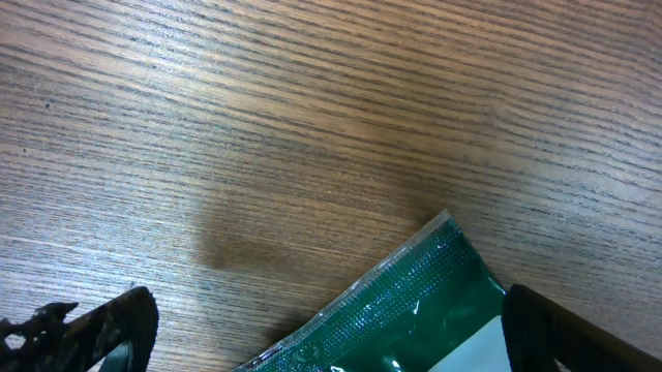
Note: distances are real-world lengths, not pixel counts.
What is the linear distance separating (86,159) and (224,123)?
0.154 feet

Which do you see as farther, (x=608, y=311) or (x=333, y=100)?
(x=608, y=311)

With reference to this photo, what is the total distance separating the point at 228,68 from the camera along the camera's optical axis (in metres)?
0.103

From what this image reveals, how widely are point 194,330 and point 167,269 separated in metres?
0.026

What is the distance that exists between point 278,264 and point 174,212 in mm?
40

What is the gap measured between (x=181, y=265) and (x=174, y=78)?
6.3 cm

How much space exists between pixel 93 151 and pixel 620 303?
0.645ft

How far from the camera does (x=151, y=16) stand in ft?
0.323

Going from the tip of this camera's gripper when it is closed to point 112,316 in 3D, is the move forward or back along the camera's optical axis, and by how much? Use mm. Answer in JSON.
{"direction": "back", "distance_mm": 20}

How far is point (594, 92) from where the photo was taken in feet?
0.357

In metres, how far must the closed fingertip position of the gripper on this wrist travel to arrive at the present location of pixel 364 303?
0.028

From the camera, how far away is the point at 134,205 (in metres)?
0.112

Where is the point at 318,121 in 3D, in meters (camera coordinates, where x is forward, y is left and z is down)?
(0.108, 0.005, -0.021)

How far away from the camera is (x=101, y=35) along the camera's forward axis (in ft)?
0.326

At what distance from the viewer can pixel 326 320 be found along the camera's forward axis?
12.1cm

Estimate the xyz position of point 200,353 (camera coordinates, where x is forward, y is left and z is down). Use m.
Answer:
(0.126, 0.050, 0.063)

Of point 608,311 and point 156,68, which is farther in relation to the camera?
point 608,311

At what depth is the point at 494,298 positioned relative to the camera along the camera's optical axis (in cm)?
11.8

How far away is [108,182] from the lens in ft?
0.359

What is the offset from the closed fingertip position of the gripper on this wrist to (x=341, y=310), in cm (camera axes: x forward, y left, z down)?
(2.5, -0.4, 1.1)

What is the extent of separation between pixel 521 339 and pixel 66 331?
4.09 inches

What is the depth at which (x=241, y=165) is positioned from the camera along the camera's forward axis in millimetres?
110

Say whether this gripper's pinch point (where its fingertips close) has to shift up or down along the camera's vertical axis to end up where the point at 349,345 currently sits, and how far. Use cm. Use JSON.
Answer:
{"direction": "down", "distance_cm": 2.4}

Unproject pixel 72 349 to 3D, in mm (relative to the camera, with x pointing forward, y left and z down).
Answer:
(65, 51, 32)
